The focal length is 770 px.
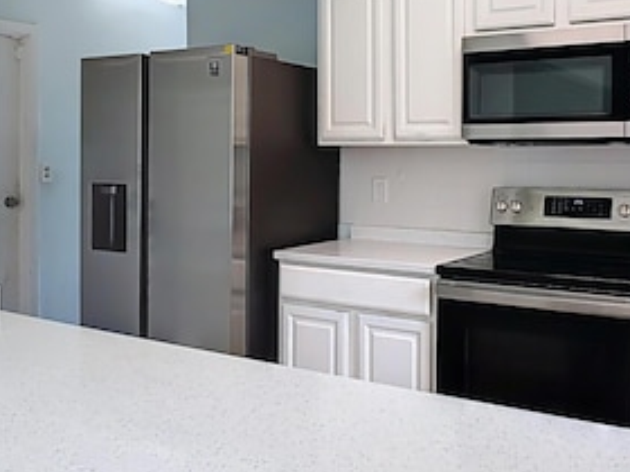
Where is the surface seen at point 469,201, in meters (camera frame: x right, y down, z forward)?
(0.68, -0.16, 3.38)

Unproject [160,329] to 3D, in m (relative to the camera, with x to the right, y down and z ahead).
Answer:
(-0.64, 0.38, 3.34)

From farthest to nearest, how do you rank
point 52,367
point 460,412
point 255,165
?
point 255,165 → point 52,367 → point 460,412

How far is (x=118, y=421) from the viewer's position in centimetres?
117

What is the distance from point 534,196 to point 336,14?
1.15 metres

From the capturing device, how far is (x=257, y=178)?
3.13 meters

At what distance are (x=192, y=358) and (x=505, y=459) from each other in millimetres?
699

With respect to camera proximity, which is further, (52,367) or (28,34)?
(28,34)

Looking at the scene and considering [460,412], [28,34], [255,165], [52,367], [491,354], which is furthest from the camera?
[28,34]

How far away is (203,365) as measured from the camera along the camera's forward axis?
4.78ft

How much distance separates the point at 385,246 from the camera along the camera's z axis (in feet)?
11.2

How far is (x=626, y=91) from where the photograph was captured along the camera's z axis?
2.59 meters

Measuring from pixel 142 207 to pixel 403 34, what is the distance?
1.32 meters

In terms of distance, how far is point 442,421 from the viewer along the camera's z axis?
3.75 feet

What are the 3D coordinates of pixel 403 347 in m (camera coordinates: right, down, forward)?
(0.33, 0.40, 2.86)

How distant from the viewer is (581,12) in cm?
271

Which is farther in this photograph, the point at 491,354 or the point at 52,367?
the point at 491,354

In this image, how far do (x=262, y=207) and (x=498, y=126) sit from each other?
998 millimetres

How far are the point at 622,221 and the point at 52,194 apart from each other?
3.37 meters

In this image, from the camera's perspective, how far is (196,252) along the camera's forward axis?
3.19 meters

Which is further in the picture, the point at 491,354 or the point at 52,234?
the point at 52,234

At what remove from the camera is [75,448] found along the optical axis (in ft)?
3.49

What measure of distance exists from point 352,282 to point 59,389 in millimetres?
1737
